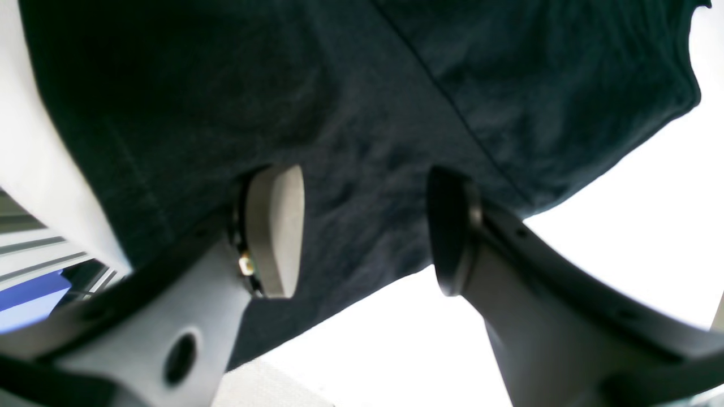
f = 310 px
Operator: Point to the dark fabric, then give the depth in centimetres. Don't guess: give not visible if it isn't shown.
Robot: <362, 141>, 14.8 cm
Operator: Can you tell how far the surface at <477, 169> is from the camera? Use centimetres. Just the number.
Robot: 17.0
